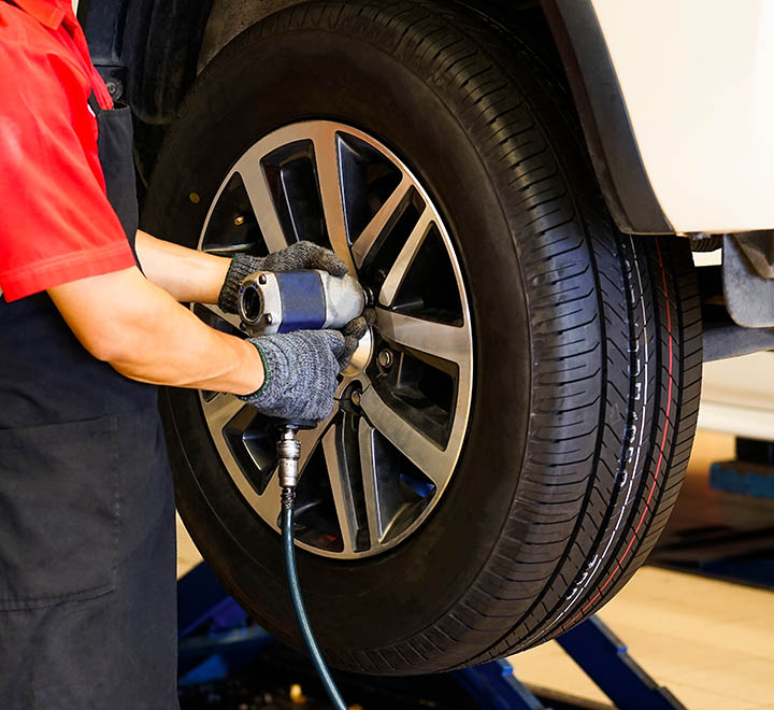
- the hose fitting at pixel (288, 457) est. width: 0.02 metres.
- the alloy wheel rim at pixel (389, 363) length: 0.48 metres.
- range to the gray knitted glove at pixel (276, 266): 1.85 metres.
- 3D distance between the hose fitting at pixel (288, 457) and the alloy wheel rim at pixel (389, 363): 0.16 metres.
